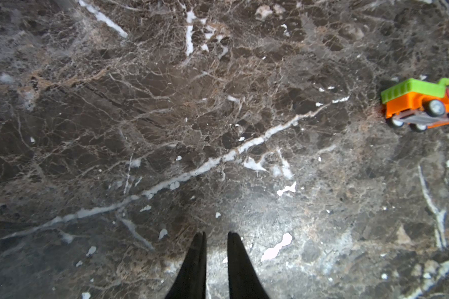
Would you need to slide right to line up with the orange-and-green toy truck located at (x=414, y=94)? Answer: Yep.
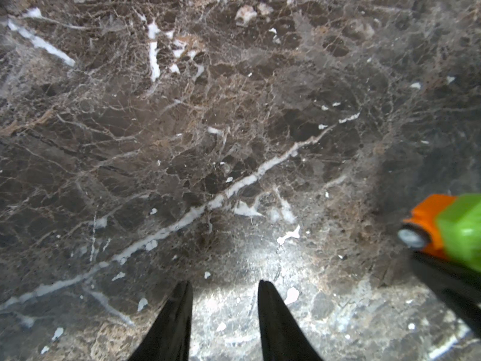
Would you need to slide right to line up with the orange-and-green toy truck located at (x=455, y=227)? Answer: Yep.
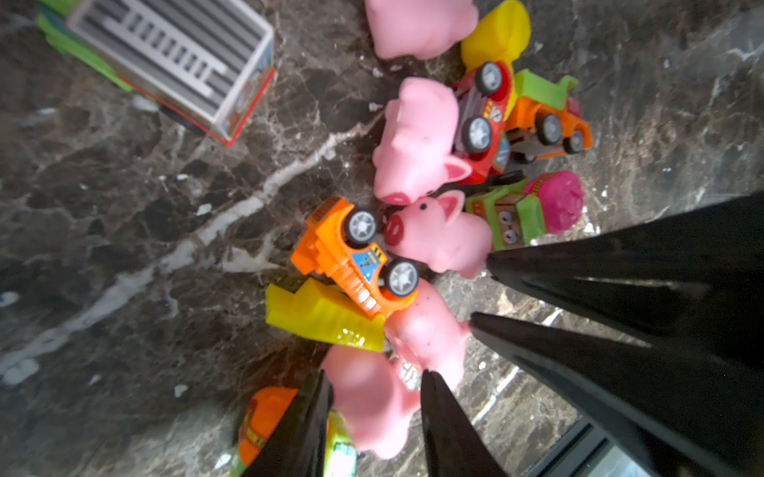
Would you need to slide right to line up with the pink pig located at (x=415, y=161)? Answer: Yep.
